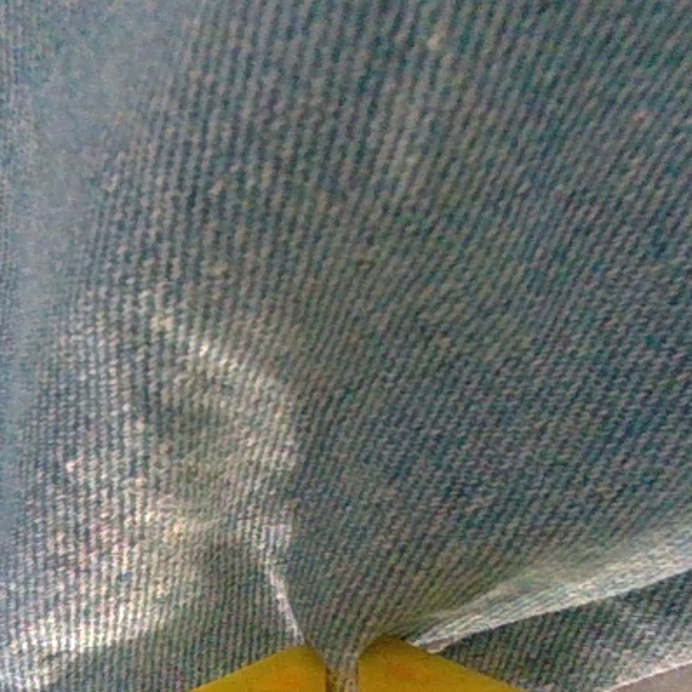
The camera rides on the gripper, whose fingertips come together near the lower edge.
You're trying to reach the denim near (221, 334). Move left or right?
left
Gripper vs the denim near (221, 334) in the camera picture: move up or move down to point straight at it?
up
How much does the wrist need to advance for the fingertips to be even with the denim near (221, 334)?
0.011m
